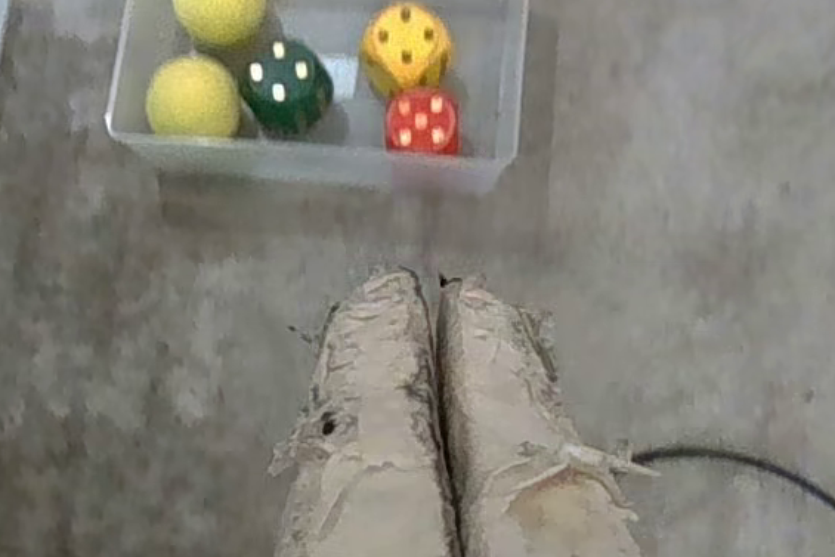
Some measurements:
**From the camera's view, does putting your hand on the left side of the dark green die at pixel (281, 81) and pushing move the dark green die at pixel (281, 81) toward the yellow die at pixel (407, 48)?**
Yes

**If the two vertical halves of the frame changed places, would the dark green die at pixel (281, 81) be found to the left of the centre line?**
No

